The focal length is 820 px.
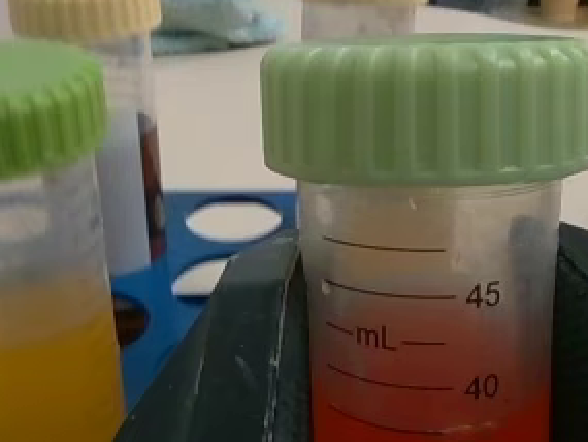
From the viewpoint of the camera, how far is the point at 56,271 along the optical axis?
13.9cm

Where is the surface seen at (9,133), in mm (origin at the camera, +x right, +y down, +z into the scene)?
(-41, -13, 119)

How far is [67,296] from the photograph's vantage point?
143mm

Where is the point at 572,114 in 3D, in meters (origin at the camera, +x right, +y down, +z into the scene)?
(0.025, -0.010, 0.072)

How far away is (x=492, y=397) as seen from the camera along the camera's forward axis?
0.256ft

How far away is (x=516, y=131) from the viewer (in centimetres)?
6.9

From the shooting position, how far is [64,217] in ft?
0.44

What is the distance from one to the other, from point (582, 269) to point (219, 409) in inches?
1.46

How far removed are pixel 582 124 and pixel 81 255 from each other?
0.09 m

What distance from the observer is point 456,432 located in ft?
0.26

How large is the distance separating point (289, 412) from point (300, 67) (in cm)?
3.0

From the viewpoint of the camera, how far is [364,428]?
82mm

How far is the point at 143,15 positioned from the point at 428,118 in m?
0.14

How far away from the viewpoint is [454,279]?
0.07 m

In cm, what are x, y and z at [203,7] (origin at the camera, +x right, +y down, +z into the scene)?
(-5.9, -13.9, 52.9)

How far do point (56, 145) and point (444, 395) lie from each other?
0.245 ft

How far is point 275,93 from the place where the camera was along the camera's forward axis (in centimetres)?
7.6

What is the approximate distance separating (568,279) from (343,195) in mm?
24
